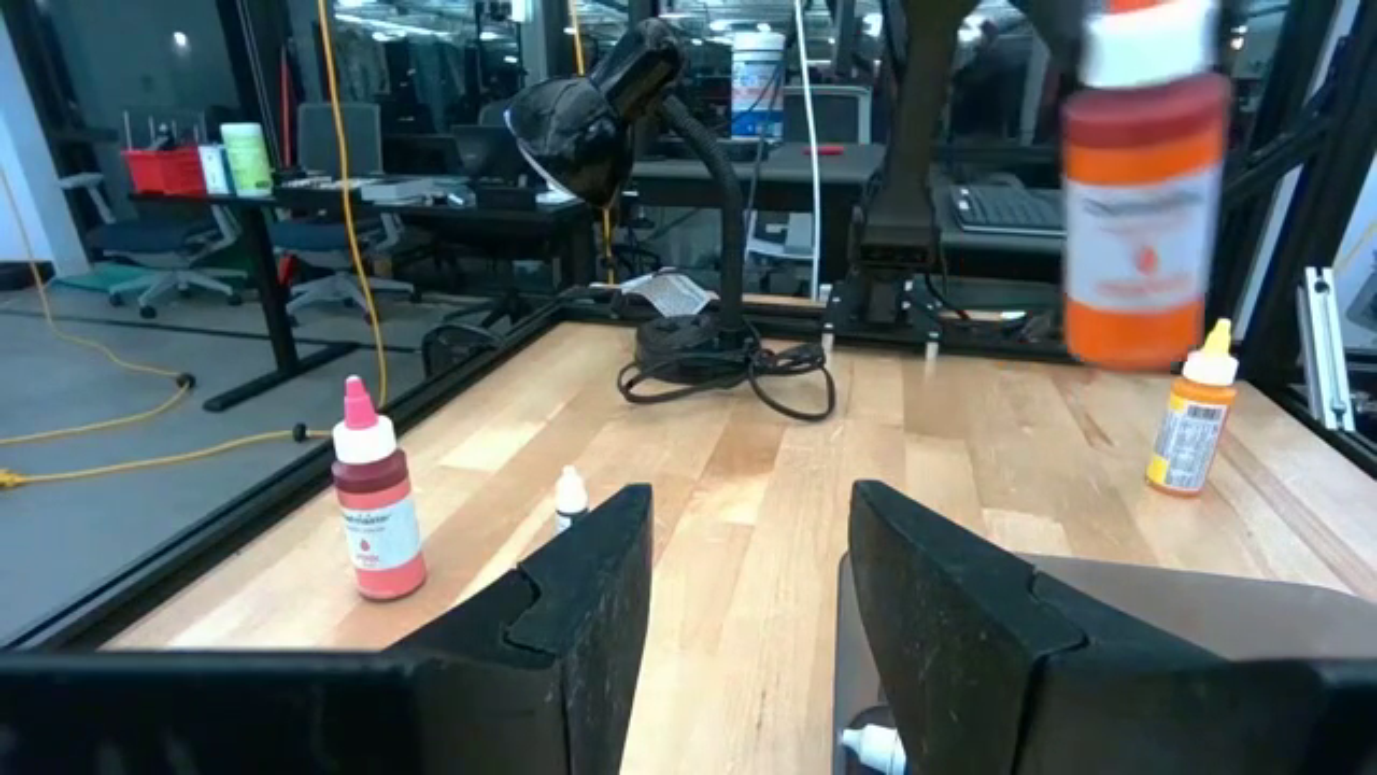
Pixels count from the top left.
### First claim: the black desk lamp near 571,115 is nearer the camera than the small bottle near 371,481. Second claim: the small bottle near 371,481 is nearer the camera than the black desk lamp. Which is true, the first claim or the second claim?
the second claim

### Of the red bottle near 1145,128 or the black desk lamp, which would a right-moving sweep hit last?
the red bottle

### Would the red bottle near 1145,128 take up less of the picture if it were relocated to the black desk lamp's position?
yes

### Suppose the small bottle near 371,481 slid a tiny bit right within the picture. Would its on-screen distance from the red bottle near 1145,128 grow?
no

